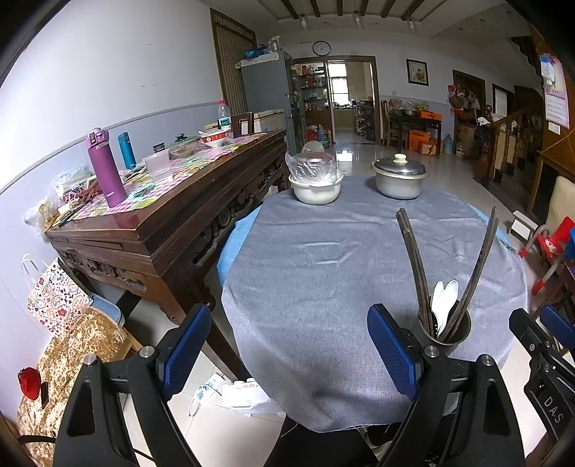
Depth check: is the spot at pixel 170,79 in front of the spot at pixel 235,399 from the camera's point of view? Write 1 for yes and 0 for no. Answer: 0
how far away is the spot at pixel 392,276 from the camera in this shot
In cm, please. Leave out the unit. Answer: 41.5
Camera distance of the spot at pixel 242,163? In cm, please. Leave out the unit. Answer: 65.2
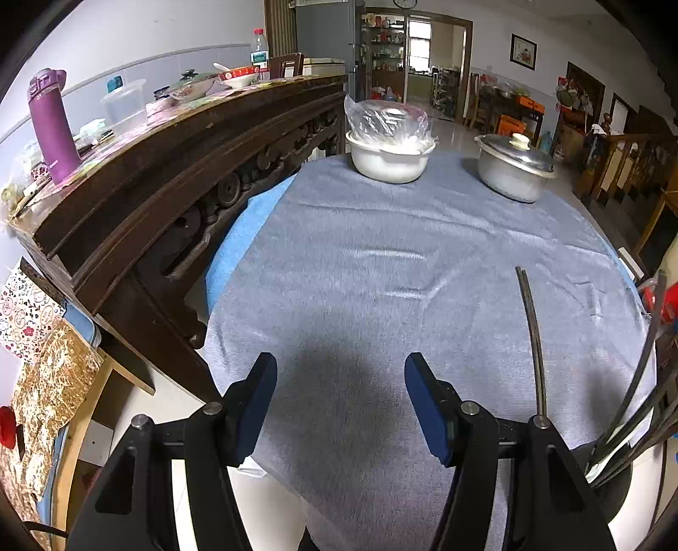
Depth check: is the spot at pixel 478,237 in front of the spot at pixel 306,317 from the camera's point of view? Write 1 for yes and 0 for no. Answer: 0
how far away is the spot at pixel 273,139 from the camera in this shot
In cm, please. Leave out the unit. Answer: 43.7
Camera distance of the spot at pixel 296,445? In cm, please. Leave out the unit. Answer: 19.3
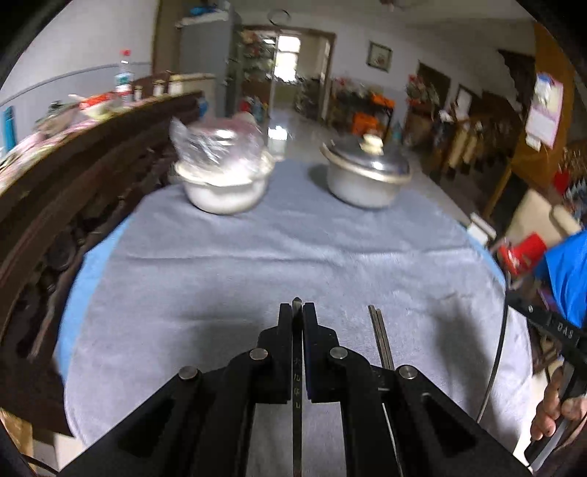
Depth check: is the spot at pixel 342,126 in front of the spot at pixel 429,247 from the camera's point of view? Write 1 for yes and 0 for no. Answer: 0
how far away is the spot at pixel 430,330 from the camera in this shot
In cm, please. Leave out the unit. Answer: 25.7
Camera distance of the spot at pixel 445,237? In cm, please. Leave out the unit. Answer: 43.5
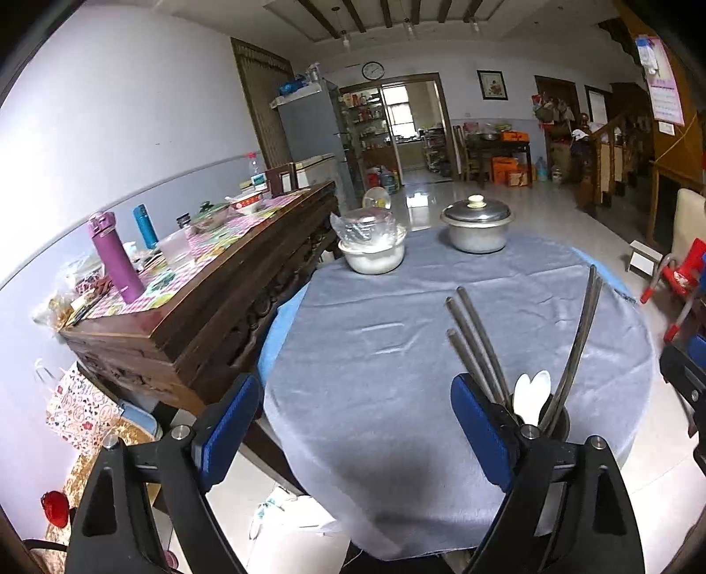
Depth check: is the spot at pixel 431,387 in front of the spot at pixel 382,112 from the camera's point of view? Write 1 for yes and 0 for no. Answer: 1
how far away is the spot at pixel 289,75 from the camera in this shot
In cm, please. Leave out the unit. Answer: 280.2
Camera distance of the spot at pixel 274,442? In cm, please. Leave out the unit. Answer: 55.4
